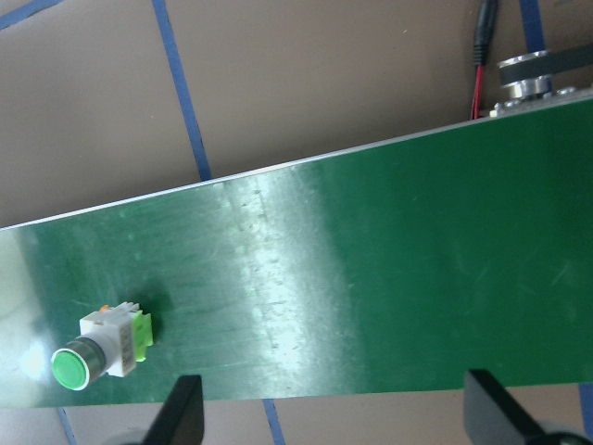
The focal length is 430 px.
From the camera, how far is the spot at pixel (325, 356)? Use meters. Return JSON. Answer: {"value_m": 0.265}
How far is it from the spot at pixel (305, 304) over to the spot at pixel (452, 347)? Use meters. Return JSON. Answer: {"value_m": 0.088}
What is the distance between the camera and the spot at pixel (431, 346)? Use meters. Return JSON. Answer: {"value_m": 0.245}
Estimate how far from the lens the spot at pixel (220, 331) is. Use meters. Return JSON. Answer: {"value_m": 0.283}
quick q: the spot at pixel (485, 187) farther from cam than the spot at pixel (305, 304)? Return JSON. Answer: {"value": false}
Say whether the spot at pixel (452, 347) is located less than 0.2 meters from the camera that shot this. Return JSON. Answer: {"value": false}
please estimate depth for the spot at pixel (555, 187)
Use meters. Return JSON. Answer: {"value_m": 0.210}
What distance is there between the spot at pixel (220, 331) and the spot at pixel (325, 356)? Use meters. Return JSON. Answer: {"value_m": 0.072}
